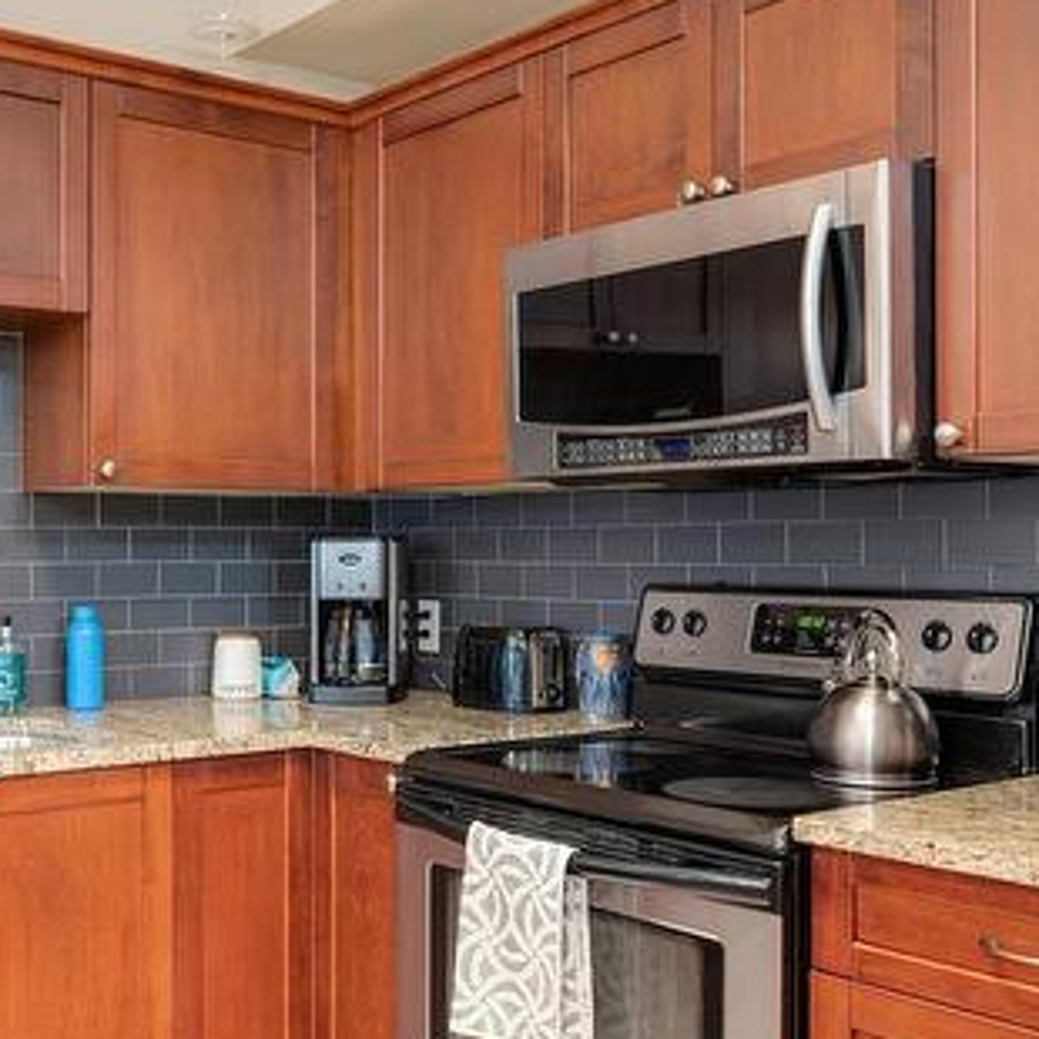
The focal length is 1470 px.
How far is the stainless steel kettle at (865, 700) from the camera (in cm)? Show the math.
Endpoints: (874, 608), (874, 792)
Actual size ~ 25.6 cm
Size in the image = 792 - 608 = 184 px
Distance from the camera = focal length * actual size / size in the image = 1470 * 25.6 / 184 = 204.5 cm
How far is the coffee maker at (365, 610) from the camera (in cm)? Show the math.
Endpoints: (358, 534), (358, 705)
Actual size ~ 35.3 cm
Size in the image = 705 - 534 = 171 px
Distance from the camera = focal length * actual size / size in the image = 1470 * 35.3 / 171 = 303.5 cm
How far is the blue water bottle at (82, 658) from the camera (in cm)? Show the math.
Endpoints: (84, 602), (84, 712)
Actual size ~ 22.5 cm
Size in the image = 712 - 602 = 110 px
Distance from the camera = focal length * actual size / size in the image = 1470 * 22.5 / 110 = 300.7 cm
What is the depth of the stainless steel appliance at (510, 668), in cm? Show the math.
Endpoints: (452, 668), (570, 668)
Actual size ~ 22.9 cm
Size in the image = 570 - 452 = 118 px
Distance from the camera = focal length * actual size / size in the image = 1470 * 22.9 / 118 = 285.3 cm
